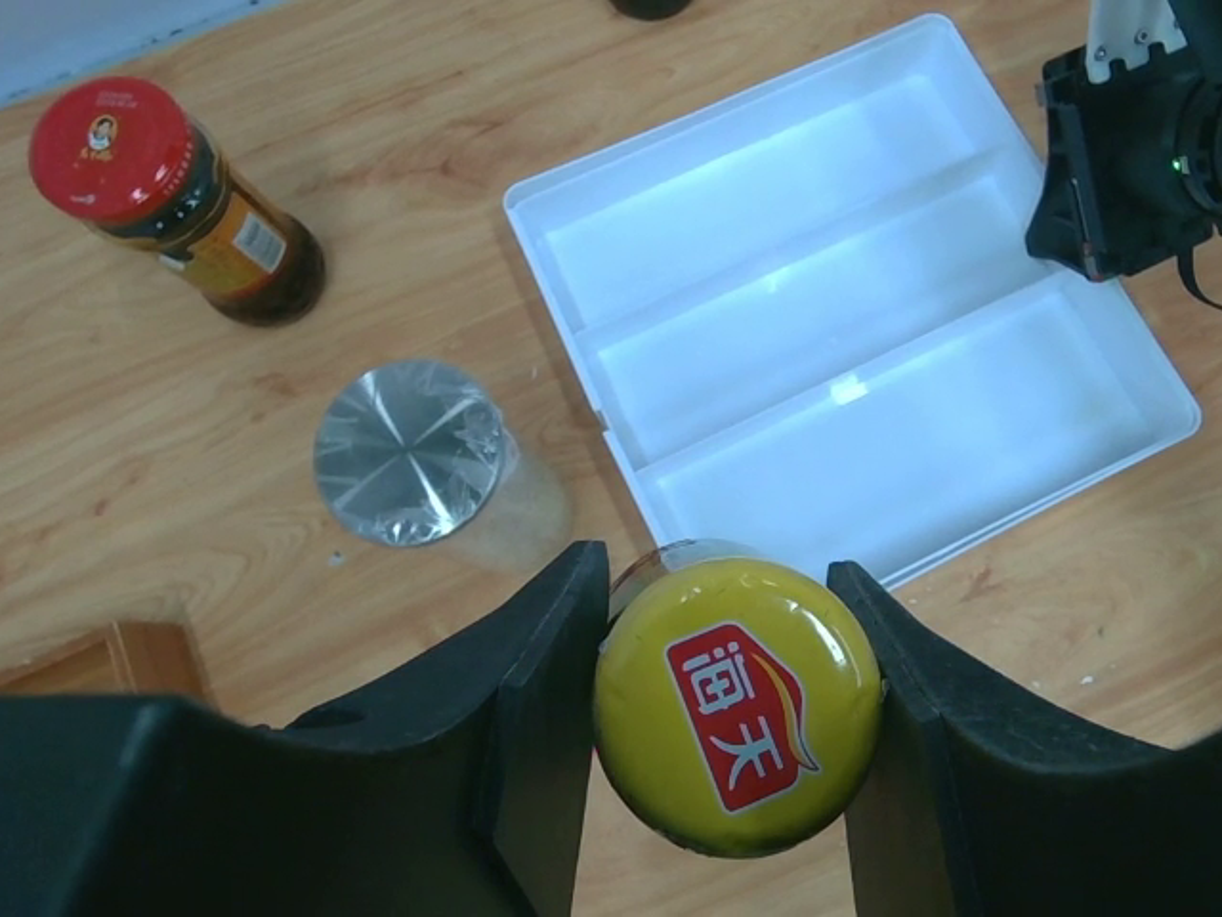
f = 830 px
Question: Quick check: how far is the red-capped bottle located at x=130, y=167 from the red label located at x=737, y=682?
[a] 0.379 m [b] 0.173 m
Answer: [a]

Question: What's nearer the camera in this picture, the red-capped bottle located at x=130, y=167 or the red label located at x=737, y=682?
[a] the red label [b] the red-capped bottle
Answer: [a]

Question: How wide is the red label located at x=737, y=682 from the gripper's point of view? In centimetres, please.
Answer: 1.3 cm.

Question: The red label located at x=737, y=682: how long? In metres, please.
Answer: 0.020 m.

